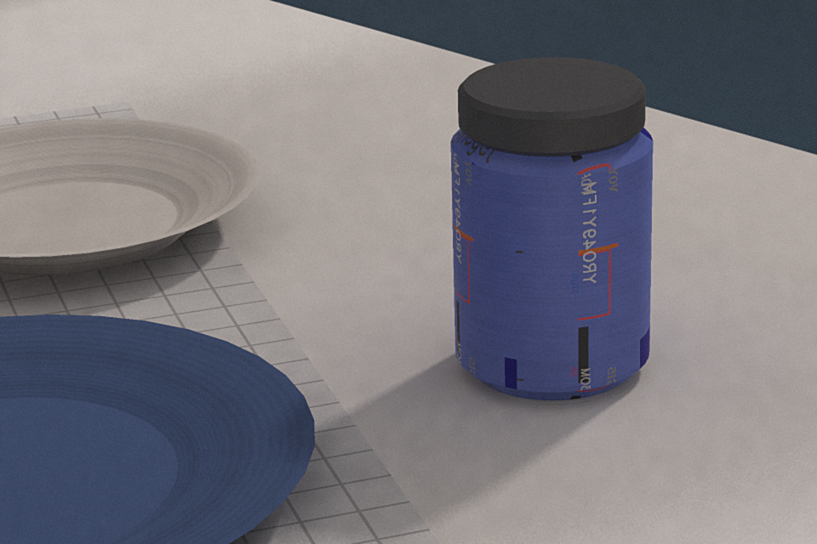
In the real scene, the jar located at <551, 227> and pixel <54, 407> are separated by 176 millimeters, point to point.
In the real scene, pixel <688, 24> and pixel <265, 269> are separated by 2905 millimeters, point to point.
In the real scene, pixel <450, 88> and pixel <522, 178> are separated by 350 millimeters, point to point.
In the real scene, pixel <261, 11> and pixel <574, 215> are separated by 504 millimeters, point to point.
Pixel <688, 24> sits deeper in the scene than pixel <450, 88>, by 2630 millimeters.
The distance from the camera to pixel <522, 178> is 702 millimeters.
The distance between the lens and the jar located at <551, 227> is 706 millimeters.
